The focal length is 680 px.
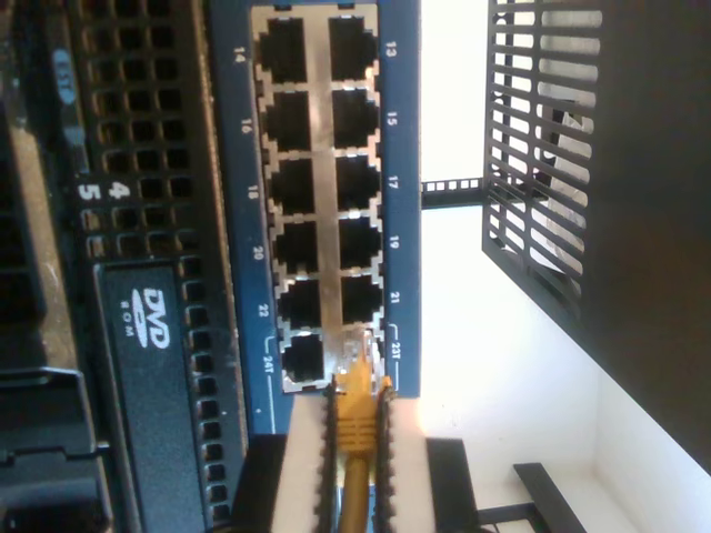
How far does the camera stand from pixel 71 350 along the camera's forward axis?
139mm

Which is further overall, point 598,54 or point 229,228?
point 598,54

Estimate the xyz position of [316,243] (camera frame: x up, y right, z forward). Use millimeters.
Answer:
(5, -11, 153)

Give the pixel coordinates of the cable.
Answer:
(356, 426)

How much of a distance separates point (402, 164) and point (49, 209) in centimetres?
7.2

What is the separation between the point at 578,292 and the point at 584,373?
3.360 meters

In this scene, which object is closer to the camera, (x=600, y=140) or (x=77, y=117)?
(x=77, y=117)

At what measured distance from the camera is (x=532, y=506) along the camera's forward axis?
13.286 feet

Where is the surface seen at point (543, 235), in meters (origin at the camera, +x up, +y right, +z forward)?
(0.020, 0.127, 0.479)

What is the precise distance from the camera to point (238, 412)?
0.152 meters

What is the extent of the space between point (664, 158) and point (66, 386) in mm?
280

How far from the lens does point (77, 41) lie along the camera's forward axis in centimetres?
12.0

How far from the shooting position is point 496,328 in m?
3.151

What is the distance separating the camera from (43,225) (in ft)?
0.425

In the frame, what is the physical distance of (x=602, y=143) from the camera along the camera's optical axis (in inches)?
14.90

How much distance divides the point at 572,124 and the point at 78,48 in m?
0.347

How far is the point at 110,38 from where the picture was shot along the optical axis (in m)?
0.122

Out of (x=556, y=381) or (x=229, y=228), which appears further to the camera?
(x=556, y=381)
